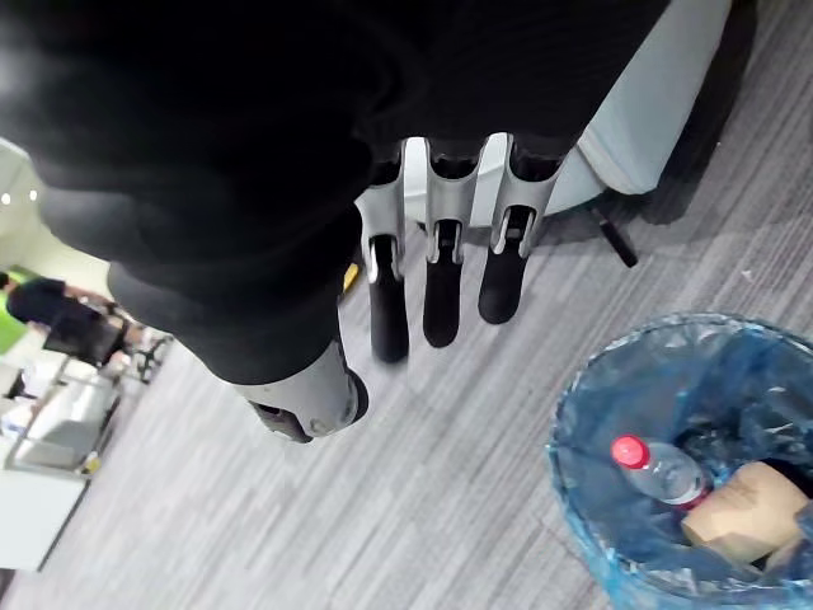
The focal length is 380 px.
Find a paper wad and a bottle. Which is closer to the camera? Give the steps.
Paper wad: at (745, 516), depth ≈ 33.7 cm
Bottle: at (654, 468), depth ≈ 39.6 cm
Compare the depths: 33.7 < 39.6
Closer: paper wad
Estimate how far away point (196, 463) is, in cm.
165.8
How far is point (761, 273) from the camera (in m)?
0.536
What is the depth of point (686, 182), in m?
0.681
